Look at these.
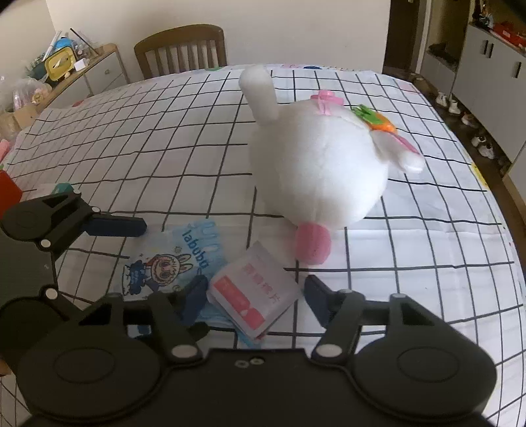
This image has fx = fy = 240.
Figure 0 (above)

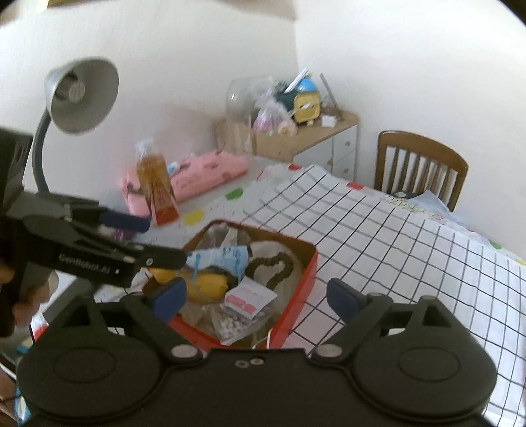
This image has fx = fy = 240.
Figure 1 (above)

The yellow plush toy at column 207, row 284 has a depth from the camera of 29 centimeters.
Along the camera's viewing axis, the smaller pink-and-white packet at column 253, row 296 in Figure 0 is 15 centimeters out.
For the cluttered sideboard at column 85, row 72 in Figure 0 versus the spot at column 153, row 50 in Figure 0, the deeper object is the spot at column 153, row 50 in Figure 0.
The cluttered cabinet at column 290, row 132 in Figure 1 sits 84 centimeters from the camera.
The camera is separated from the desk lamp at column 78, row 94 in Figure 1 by 29 centimeters.
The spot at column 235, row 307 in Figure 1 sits 25 centimeters from the camera.
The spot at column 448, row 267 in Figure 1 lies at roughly 33 centimeters from the camera.
